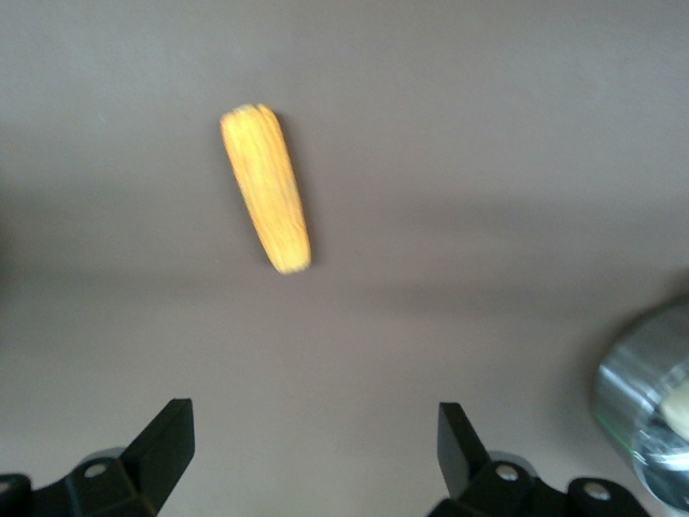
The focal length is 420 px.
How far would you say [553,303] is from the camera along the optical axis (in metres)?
0.456

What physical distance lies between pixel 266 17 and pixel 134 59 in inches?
5.05

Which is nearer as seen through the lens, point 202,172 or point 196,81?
point 196,81

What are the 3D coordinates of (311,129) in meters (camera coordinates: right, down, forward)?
(-0.034, -0.125, 0.399)

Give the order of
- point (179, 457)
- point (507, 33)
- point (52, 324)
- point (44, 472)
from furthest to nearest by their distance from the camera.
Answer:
point (44, 472) > point (52, 324) > point (507, 33) > point (179, 457)

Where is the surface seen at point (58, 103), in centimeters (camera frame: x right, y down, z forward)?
(-27.4, -14.8, 39.1)

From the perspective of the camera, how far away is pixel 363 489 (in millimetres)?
539

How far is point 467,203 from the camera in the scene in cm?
42.1

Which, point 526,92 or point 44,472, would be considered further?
point 44,472

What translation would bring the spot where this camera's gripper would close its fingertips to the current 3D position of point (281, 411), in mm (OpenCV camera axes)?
(-68, 123, 337)

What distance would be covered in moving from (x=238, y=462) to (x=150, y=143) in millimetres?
393

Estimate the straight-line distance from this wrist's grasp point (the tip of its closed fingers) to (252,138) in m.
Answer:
0.266

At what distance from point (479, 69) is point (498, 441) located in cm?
42.7

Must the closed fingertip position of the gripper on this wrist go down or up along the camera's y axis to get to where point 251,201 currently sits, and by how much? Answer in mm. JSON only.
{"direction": "up", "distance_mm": 113}

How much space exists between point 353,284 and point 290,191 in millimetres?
126

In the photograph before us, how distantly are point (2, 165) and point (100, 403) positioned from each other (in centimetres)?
28.4

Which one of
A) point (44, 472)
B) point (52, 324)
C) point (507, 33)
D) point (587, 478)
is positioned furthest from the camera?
point (44, 472)

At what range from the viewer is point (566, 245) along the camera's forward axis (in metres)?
0.435

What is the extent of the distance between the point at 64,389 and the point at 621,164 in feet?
2.176

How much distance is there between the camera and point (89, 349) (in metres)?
0.475

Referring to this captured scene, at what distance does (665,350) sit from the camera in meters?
0.414

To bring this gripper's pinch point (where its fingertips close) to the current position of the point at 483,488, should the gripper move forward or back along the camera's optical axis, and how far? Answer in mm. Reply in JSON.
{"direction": "back", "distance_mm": 65}

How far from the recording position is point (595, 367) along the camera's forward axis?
482mm

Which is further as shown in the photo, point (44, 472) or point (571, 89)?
point (44, 472)

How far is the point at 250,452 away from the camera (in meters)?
0.520

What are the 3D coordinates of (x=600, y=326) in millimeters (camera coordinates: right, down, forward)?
(284, 75, 465)

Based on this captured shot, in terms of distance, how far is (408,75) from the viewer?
1.258 ft
